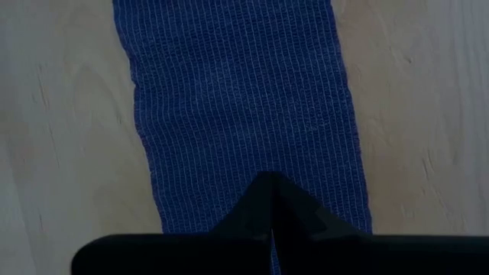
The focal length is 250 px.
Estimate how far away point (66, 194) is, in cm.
13.4
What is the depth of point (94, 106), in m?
0.129
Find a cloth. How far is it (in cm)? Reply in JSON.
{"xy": [243, 106], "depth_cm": 11.7}
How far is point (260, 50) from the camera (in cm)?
11.4
